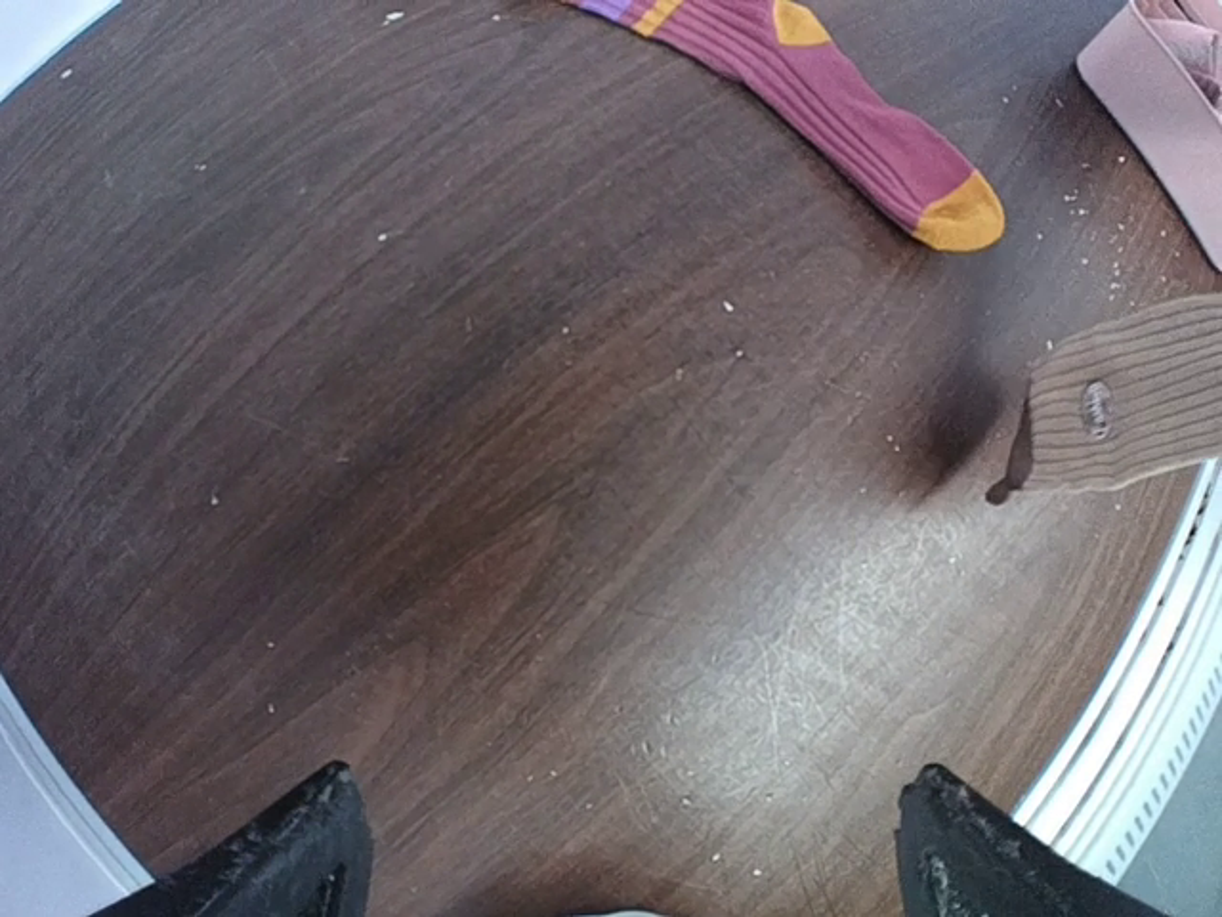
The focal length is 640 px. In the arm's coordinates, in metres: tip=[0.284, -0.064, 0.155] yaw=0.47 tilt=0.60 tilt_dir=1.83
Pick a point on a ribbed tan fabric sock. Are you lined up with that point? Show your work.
Ribbed tan fabric sock: at (1121, 409)
Spot straight below the gripper: (578, 676)
Gap right in the image ≈ 0.186 m
Gap up in the image ≈ 0.092 m
Image right, in the arm's axes = (cos(yaw), sin(yaw)) = (cos(0.47), sin(0.47)) = (0.892, 0.453)
Image up, in the arm's axes = (-sin(yaw), cos(yaw)) = (-0.453, 0.892)
Move = gap right · image right + gap up · image up = 0.186 · (0.892, 0.453) + 0.092 · (-0.453, 0.892) = (0.124, 0.166) m
New position = tip + move = (0.284, -0.064) + (0.124, 0.166) = (0.408, 0.102) m
Length of the move = √(0.124² + 0.166²) = 0.207 m
Lined up (within 0.02 m)? 0.207 ≥ 0.02, so no
